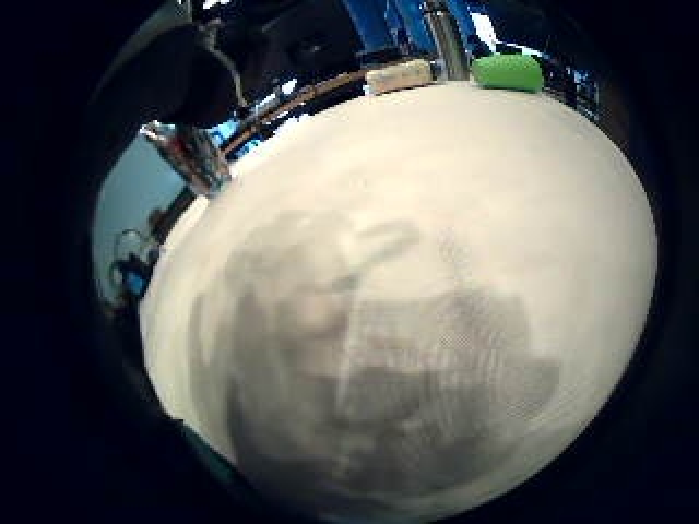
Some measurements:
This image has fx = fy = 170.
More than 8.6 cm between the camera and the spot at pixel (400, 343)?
nope
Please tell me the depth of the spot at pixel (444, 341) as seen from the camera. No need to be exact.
about 4 cm
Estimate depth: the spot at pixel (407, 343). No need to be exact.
about 5 cm
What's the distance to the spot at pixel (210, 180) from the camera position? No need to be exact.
about 30 cm
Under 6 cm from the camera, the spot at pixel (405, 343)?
yep
